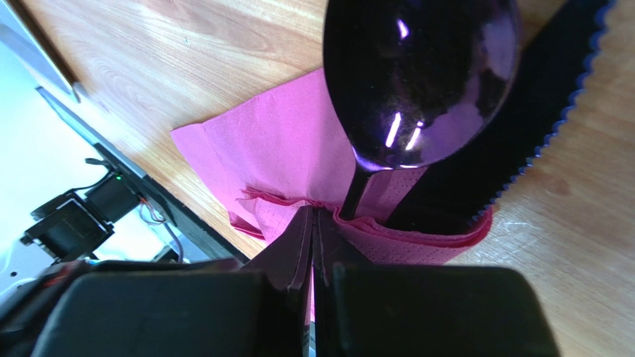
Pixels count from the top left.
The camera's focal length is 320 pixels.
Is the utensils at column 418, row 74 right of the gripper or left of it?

Right

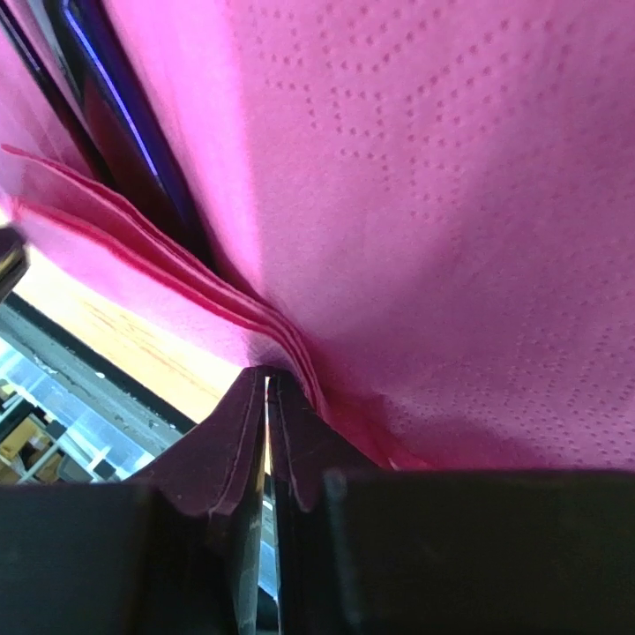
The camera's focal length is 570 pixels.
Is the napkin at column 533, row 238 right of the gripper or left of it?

Right

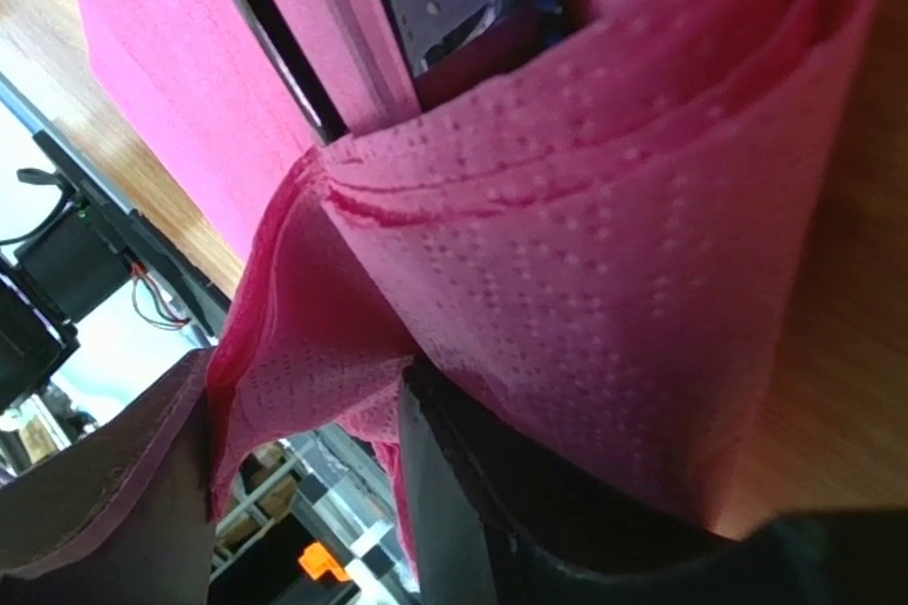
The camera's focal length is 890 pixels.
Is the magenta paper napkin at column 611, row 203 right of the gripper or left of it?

Right

